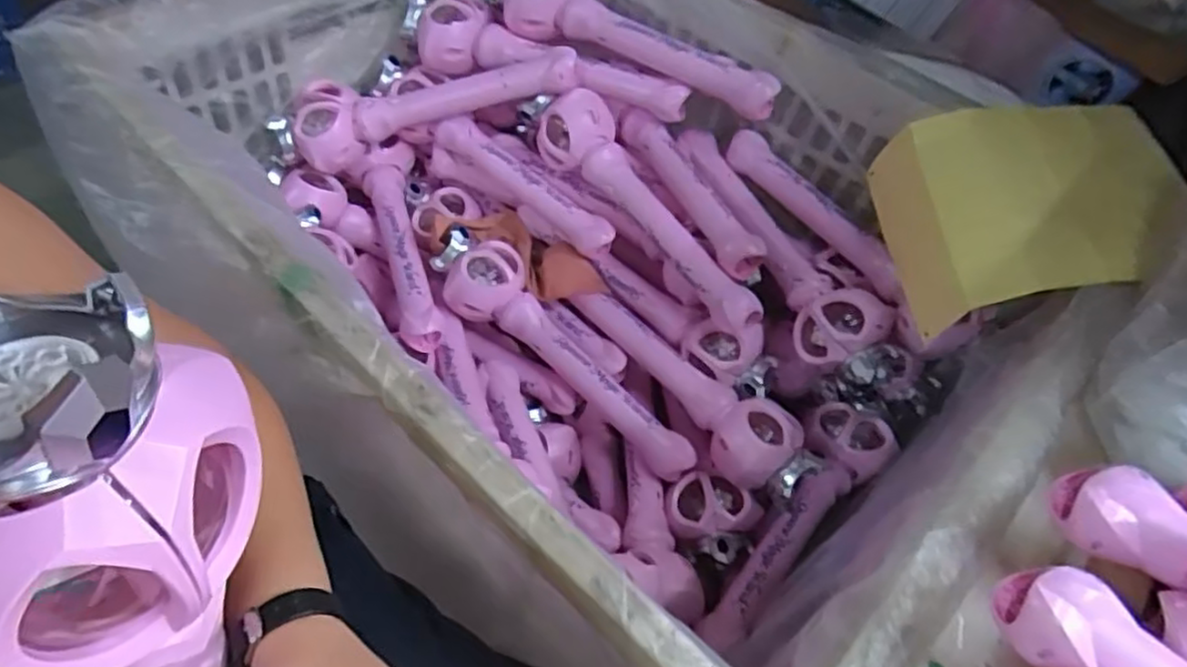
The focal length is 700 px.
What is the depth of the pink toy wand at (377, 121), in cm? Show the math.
Opposite edges: (295, 148), (569, 48)
Physical size: about 34.2 cm
Apparent size = sqrt((569 - 295)^2 + (148 - 48)^2) = 292 px
Distance from the camera = focal length * physical size / apparent size = 700 * 34.2 / 292 = 82.0 cm
